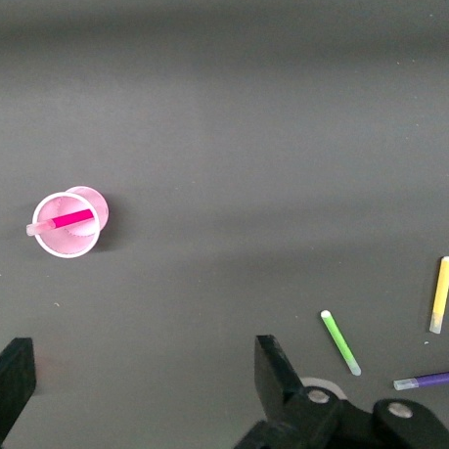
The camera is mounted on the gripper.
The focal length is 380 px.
L/R of the pink marker near column 33, row 229 w.r.t. gripper: left
the pink cup near column 70, row 241 side relative to gripper (left/right): left
the pink marker near column 33, row 229 ahead of fingertips along the gripper's pointing direction: 337 mm
wrist-cam vertical offset from the gripper axis to the pink marker near column 33, row 229: 18 mm up
